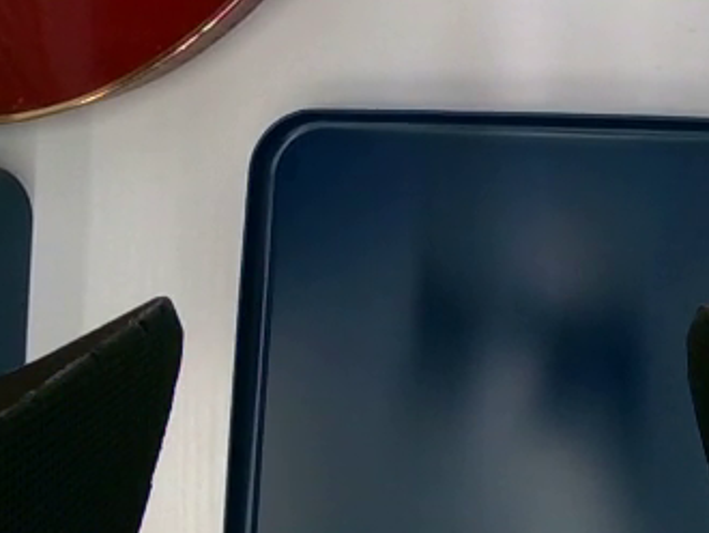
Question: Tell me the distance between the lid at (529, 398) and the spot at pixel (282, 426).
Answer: 8.7 cm

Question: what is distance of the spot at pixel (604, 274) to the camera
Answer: 26.4 cm

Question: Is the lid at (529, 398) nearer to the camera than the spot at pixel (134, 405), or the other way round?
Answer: The spot at pixel (134, 405)

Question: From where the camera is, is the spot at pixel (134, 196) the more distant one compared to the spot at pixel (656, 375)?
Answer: Yes

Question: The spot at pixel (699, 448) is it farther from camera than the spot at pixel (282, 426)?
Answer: No

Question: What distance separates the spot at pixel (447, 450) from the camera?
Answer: 28.0 cm

